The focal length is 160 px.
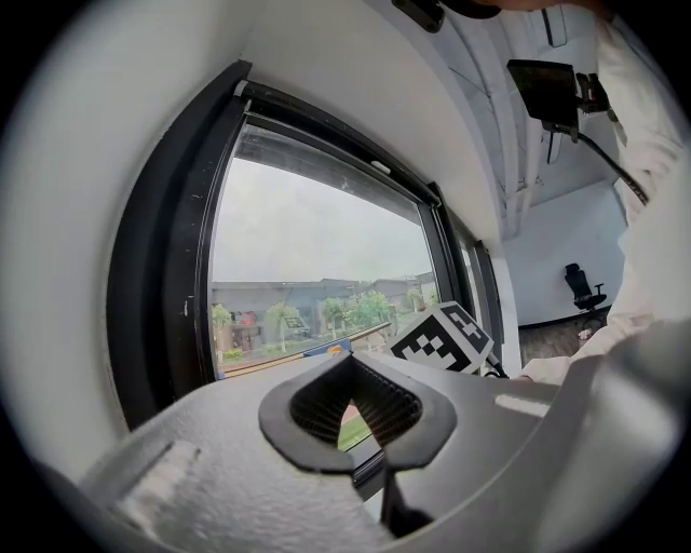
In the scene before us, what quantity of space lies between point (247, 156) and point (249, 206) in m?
0.132

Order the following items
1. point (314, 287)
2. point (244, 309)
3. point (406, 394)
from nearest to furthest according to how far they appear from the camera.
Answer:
point (406, 394) → point (244, 309) → point (314, 287)

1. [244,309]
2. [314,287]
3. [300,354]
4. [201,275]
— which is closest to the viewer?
[201,275]

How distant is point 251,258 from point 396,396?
0.293m

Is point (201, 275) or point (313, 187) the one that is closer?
point (201, 275)

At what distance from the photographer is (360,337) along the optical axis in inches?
15.13

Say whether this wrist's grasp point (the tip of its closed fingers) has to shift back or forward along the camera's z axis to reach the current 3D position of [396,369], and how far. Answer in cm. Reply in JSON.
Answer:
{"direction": "back", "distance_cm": 3.2}

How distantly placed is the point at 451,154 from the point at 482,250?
1.917m

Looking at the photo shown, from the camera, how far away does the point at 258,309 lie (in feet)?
0.844

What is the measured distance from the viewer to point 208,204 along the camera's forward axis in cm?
14.8

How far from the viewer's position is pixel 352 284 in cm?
40.3

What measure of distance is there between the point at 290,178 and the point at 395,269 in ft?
1.334

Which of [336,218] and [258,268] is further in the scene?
[336,218]

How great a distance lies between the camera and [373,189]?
53.9 cm

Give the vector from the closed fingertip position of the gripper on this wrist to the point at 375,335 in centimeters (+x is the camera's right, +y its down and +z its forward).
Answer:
(6.2, 11.5, 30.8)

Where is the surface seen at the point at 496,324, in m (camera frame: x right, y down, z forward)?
(1.962, 0.694, 1.686)

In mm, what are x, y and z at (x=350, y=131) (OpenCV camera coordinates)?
(3, -354, 332)

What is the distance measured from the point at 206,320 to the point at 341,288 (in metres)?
0.277

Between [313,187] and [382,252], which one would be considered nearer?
[313,187]

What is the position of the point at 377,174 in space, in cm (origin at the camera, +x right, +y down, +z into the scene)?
(10.0, -34.9, 52.3)

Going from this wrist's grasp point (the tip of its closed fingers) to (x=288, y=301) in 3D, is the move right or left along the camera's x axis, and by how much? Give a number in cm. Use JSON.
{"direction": "left", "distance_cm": 12.2}

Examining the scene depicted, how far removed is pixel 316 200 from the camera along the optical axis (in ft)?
1.255

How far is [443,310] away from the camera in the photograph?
5.08 inches

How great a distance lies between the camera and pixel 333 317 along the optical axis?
13.77 inches

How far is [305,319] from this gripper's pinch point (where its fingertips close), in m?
0.223

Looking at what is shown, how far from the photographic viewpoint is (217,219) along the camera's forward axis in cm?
18.4

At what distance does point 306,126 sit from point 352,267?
0.347 m
